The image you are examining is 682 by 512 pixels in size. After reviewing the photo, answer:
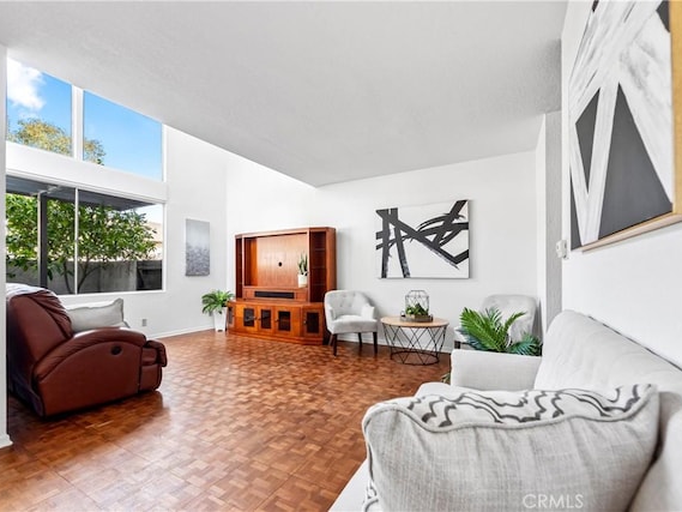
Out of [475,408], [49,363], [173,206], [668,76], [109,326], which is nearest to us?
[475,408]

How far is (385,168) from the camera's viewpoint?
457 cm

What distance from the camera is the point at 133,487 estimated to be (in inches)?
64.0

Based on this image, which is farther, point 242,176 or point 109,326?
point 242,176

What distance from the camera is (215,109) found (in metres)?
2.80

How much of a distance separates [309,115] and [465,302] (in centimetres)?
298

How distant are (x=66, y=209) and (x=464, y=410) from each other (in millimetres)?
5723

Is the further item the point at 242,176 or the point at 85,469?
the point at 242,176

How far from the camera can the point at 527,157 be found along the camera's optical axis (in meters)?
3.98

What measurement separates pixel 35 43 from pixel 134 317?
3.99 metres

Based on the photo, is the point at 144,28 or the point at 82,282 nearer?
the point at 144,28

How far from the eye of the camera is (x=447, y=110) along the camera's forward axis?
2.92 meters

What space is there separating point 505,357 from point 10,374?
3766 mm

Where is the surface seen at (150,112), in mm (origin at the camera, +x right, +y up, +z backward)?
(-1677, 1266, -2824)

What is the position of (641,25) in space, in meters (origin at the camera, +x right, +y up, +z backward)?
(0.72, 0.55, -0.79)

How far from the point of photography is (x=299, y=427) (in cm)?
226

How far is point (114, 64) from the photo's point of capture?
216cm

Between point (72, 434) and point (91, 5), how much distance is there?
8.54ft

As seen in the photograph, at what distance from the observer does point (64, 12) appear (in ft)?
5.71

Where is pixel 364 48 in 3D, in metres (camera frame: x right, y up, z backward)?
(0.15, 1.31, -2.06)

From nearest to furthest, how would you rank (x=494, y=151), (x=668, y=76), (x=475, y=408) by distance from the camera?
(x=475, y=408)
(x=668, y=76)
(x=494, y=151)

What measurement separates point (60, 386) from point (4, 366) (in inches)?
15.7

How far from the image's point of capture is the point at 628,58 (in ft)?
2.81
